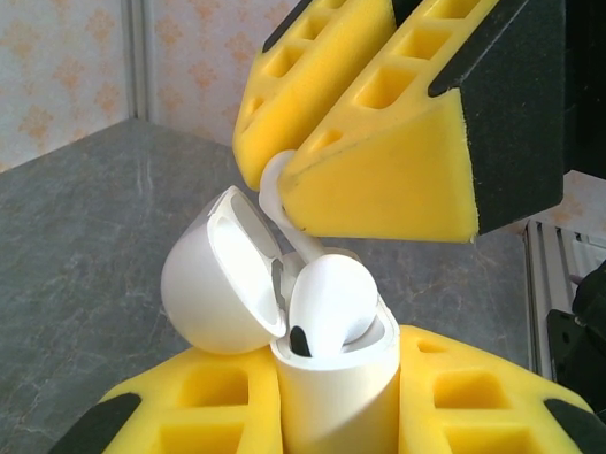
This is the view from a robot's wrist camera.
Moving the white earbud at (x=334, y=295) only sideways to close the gap with the lid, does it go left or right?
left

To set a block down between the white earbud at (x=334, y=295) and the lid in the image, which side of the lid should it go on, left or right?
right

